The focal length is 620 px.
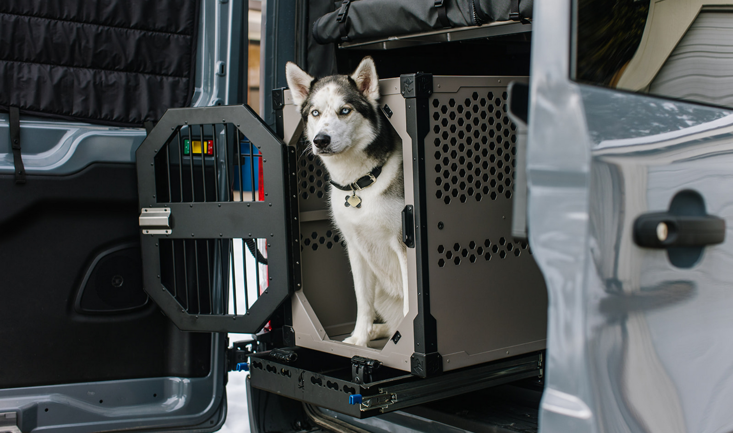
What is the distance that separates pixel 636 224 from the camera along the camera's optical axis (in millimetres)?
1151

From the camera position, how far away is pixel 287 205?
8.04ft

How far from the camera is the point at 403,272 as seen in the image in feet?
8.11

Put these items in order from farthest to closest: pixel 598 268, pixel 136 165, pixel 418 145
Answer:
pixel 136 165 → pixel 418 145 → pixel 598 268

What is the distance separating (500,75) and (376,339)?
1.32 m

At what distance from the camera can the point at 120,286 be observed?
257 cm

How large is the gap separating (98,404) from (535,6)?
7.32 feet

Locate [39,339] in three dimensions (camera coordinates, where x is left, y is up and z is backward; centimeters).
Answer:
(127, -48, -243)

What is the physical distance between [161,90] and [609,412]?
219 centimetres

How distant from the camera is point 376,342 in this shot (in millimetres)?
2781

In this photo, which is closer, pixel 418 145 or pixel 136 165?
pixel 418 145

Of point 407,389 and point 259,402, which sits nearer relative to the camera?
point 407,389

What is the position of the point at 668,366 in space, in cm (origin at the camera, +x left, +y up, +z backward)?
(-59, -29, -122)

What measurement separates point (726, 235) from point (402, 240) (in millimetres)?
1241

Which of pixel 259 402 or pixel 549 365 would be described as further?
pixel 259 402

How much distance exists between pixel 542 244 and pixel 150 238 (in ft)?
5.94

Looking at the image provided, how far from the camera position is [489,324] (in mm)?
2322

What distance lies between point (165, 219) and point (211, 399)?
2.69ft

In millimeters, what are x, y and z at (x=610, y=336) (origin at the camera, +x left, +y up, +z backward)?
(-451, -221, -1153)

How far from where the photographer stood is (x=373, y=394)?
206cm

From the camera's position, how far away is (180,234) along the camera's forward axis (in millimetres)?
2521

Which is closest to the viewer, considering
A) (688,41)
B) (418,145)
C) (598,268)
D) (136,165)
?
(598,268)

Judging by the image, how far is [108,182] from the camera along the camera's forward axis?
2.51m
